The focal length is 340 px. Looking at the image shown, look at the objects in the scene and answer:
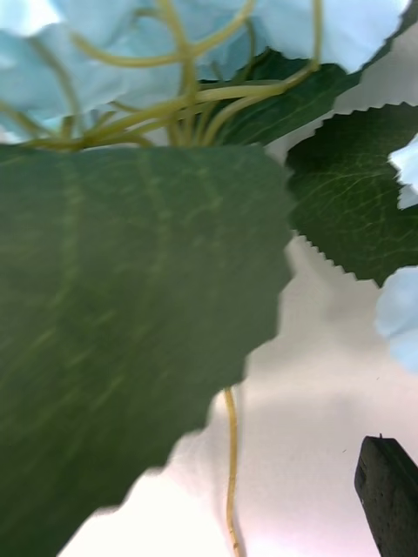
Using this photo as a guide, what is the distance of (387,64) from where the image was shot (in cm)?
12.1

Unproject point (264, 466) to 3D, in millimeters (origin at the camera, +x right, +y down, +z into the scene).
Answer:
(28, 94, 169)

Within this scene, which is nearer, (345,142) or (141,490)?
(345,142)

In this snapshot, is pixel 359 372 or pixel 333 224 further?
pixel 359 372

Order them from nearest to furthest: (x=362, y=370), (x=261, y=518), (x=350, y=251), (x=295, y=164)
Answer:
(x=350, y=251) → (x=295, y=164) → (x=362, y=370) → (x=261, y=518)

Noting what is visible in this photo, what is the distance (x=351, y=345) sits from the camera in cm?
15.1

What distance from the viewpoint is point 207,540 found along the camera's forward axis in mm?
182

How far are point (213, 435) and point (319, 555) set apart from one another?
0.097 metres

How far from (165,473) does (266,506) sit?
0.056m

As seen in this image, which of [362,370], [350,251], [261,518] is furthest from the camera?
[261,518]

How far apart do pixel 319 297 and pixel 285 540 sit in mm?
138

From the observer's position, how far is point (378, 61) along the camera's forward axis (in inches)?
4.75

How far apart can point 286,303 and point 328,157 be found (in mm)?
60

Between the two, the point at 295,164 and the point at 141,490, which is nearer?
the point at 295,164

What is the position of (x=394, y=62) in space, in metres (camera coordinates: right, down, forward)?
(0.067, -0.078, 0.121)

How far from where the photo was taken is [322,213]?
0.362ft

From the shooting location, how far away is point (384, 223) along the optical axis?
94 millimetres

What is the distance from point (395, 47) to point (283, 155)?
0.173ft

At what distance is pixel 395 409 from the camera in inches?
6.27

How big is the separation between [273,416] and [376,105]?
0.138 m

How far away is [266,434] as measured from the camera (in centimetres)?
16.4

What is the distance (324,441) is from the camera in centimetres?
16.4

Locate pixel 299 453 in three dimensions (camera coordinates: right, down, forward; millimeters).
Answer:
(45, 86, 166)
